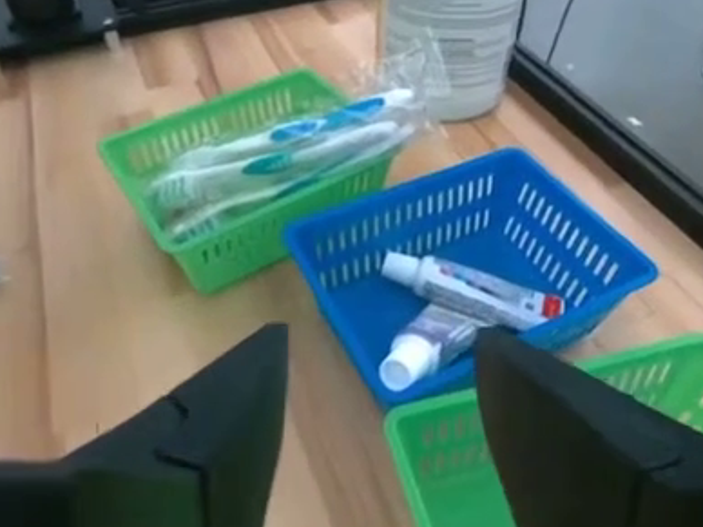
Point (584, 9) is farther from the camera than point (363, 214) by 2101 mm.
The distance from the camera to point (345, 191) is 337 mm.
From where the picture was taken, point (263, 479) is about 86 mm away.
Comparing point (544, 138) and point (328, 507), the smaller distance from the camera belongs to point (328, 507).
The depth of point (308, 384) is 303 mm.
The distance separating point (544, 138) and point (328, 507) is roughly 314 mm.
